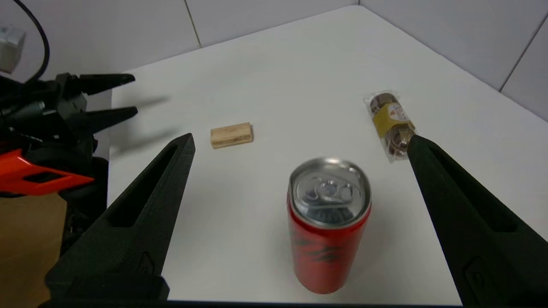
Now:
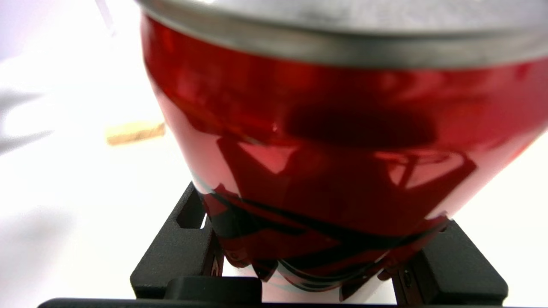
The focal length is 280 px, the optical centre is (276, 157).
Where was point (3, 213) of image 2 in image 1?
hidden
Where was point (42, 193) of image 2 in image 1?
hidden
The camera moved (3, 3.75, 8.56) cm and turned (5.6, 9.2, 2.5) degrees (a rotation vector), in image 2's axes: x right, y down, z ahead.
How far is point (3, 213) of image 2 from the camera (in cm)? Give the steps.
In image 1: hidden, so can't triangulate
Estimated depth ~ 27.6 cm
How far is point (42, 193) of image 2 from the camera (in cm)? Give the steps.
In image 1: hidden, so can't triangulate
Estimated depth ~ 29.5 cm
